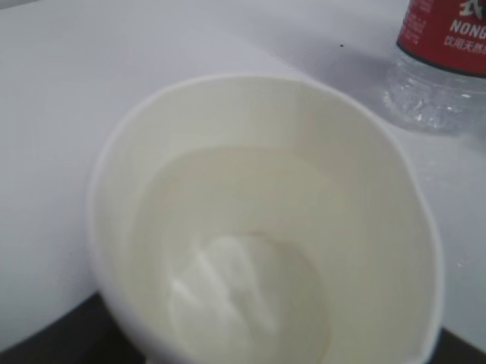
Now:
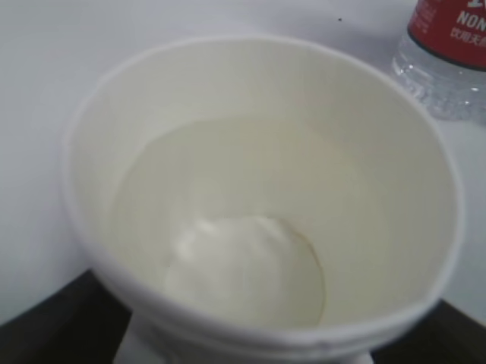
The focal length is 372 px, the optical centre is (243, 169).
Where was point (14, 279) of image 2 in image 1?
[20, 300]
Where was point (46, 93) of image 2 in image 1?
[56, 115]
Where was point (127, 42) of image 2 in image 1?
[136, 67]
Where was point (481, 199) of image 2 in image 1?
[480, 226]
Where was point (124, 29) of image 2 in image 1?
[133, 54]
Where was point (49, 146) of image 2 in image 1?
[58, 168]
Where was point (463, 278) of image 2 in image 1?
[464, 305]
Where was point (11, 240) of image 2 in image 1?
[19, 260]
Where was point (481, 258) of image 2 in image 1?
[481, 286]
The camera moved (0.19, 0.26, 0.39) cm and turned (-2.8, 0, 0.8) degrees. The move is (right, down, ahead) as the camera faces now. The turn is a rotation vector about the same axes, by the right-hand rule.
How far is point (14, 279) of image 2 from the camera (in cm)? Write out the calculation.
Same point in image 1: (20, 300)
Lens distortion: small
With the camera's turn undone = (20, 300) rotated by (2.8, 0, -0.8) degrees = (25, 283)
Shift in x = 25 - 14 = 11 px
Pixels from centre = 25 - 243 = -218 px
Depth = (focal length * move right - pixels from centre * move ahead) / shift = (372 * 0.19 - (-218) * 0.39) / 11 = (70.68 - (-85.02)) / 11 = 155.7 / 11 = 14.2 cm
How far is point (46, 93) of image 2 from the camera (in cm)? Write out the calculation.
Same point in image 1: (56, 115)
Lens distortion: small
With the camera's turn undone = (56, 115) rotated by (2.8, 0, -0.8) degrees = (54, 99)
Shift in x = 54 - 46 = 8 px, too small to triangulate
Estimated depth ~ 20.1 cm
